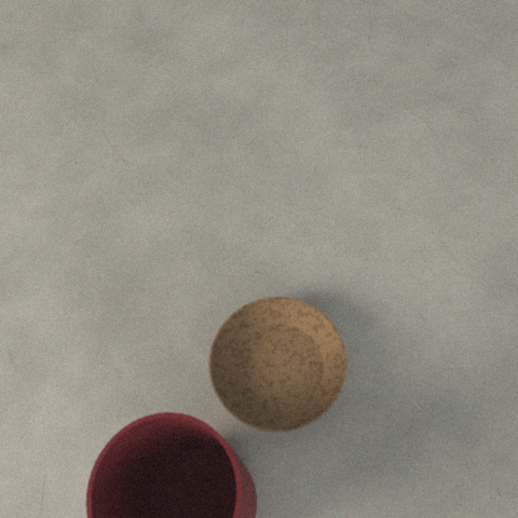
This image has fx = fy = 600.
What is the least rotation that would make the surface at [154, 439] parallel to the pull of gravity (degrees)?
1
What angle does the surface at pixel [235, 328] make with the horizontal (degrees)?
48
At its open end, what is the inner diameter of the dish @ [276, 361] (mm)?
72
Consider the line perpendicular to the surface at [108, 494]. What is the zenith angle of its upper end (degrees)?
89
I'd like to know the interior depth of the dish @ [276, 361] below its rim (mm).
13
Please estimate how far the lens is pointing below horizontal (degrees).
65
